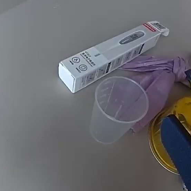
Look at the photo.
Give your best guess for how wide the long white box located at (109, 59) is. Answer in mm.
34 mm.

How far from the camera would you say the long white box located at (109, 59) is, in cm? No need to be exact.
22 cm.

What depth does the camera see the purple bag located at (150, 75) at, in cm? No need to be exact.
24 cm.

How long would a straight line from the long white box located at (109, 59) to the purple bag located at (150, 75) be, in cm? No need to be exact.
6 cm.

